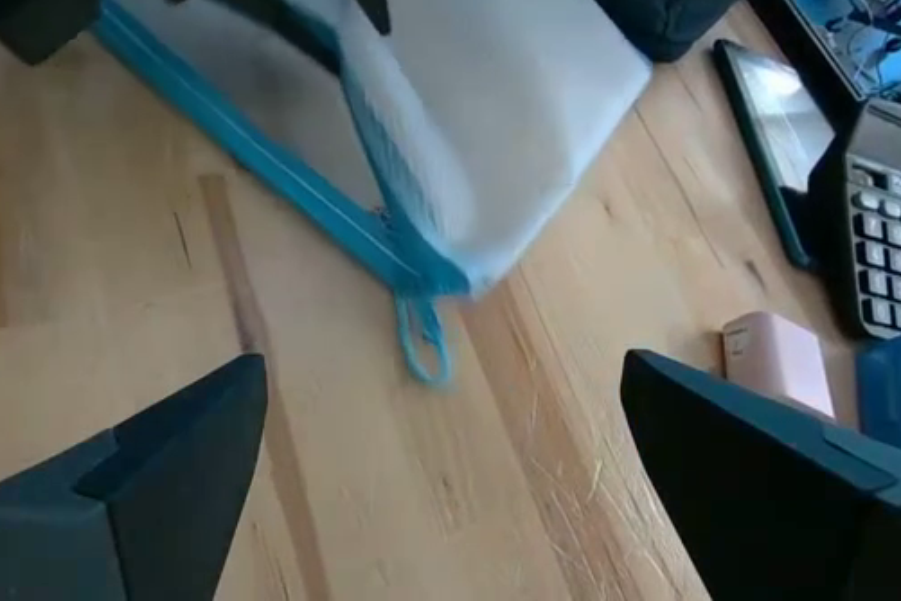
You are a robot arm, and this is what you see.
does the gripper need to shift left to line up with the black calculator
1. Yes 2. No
2
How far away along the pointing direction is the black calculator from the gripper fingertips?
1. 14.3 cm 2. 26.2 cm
2
